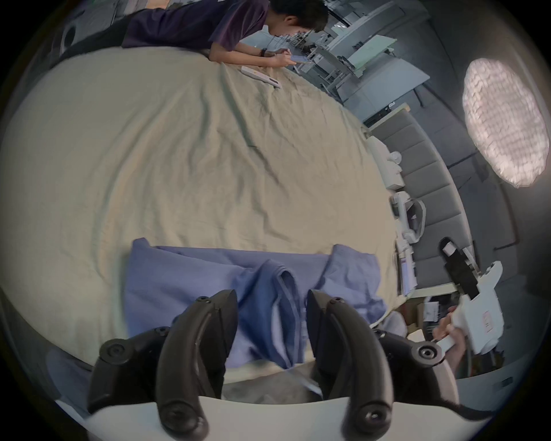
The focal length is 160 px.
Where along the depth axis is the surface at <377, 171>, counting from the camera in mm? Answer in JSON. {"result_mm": 657}
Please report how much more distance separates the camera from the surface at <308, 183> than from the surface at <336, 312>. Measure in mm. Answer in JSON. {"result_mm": 262}
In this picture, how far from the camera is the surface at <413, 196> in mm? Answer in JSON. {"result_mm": 675}
